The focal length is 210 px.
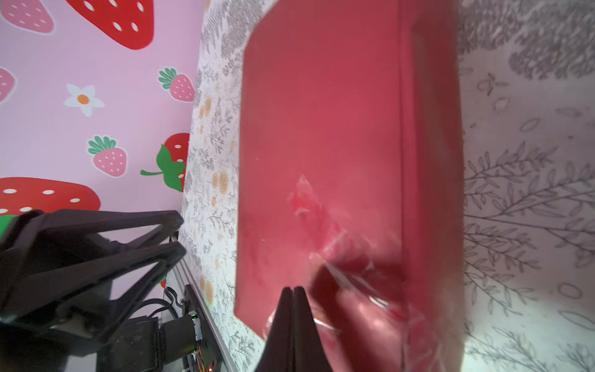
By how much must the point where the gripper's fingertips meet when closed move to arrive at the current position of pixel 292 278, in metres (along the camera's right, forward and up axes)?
(0.000, 0.020, 0.000)

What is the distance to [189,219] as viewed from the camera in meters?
0.51

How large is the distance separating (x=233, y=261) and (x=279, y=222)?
0.25 meters

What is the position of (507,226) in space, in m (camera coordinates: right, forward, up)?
(0.111, 0.108, -0.022)

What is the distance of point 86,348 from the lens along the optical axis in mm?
136

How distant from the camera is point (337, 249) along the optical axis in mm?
94

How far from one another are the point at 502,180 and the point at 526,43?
0.217ft

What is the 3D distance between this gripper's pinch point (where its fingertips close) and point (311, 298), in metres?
0.01

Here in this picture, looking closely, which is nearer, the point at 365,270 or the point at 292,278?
the point at 365,270

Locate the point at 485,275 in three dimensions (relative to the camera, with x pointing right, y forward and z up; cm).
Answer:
(10.4, 11.3, -4.8)

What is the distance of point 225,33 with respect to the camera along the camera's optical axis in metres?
0.40

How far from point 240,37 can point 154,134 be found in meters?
0.36

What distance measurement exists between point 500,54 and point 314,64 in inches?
4.02

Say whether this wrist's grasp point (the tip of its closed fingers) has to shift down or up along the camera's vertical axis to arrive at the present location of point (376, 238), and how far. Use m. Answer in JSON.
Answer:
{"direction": "up", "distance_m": 0.029}

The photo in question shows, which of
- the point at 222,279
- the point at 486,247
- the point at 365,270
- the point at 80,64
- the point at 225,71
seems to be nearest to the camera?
the point at 365,270

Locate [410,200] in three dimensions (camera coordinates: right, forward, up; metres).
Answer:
(0.042, 0.076, -0.007)

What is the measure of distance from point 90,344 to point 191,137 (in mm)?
463

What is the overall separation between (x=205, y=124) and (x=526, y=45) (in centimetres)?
47.6

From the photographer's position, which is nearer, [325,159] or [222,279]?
[325,159]

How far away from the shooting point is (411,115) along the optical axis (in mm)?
76

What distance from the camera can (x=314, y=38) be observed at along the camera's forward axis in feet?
0.35

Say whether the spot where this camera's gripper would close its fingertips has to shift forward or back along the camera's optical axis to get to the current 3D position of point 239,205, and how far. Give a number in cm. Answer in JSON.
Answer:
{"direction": "forward", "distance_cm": 6.6}

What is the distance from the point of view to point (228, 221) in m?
0.35

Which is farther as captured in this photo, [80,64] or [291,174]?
[80,64]

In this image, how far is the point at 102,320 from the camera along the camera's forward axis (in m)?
0.14

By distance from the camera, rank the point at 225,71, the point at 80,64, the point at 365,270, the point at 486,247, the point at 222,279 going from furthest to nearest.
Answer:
the point at 80,64 > the point at 225,71 > the point at 222,279 > the point at 486,247 > the point at 365,270

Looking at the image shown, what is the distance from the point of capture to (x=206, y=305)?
0.41 meters
